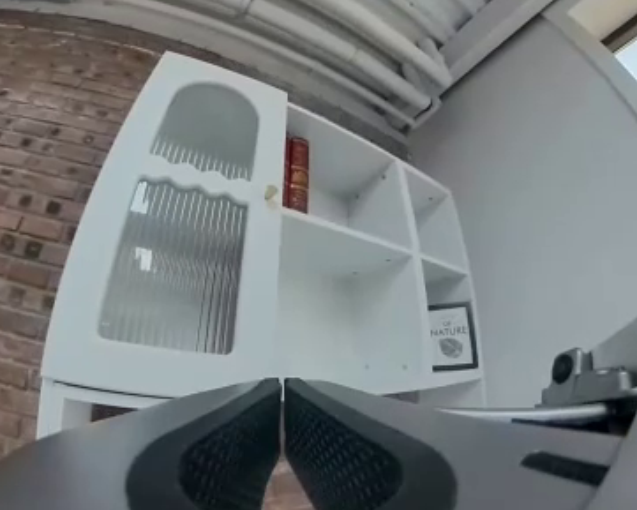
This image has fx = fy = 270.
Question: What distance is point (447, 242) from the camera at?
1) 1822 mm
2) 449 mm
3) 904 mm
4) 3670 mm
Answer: 3

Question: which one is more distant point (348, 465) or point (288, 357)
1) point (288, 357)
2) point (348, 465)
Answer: 1

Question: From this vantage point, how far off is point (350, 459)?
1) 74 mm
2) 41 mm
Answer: 1

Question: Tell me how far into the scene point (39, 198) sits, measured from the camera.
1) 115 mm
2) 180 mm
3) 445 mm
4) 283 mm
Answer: 3

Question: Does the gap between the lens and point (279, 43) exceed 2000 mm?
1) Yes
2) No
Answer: 2

